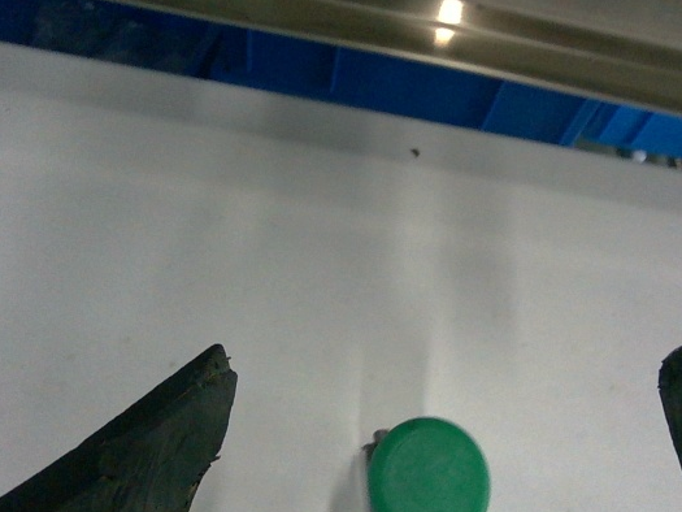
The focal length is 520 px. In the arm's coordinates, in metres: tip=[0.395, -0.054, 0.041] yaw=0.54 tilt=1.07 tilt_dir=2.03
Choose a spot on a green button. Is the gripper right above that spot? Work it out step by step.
Green button: pixel (428, 481)
Where the gripper would land: (399, 433)
Offset right in the image ≈ 0.009 m
Offset up in the image ≈ -0.014 m
Image right, in the arm's axes = (cos(yaw), sin(yaw)) = (cos(0.54), sin(0.54)) = (0.858, 0.514)
Image up, in the arm's axes = (-sin(yaw), cos(yaw)) = (-0.514, 0.858)
Move = offset right × image right + offset up × image up = 0.009 × (0.858, 0.514) + (-0.014) × (-0.514, 0.858) = (0.015, -0.007) m
Target = tip + move = (0.395, -0.054) + (0.015, -0.007) = (0.410, -0.061) m
Length of the move = √(0.015² + (-0.007)²) = 0.017 m
Lined up (within 0.02 m)? 0.017 < 0.02, so yes
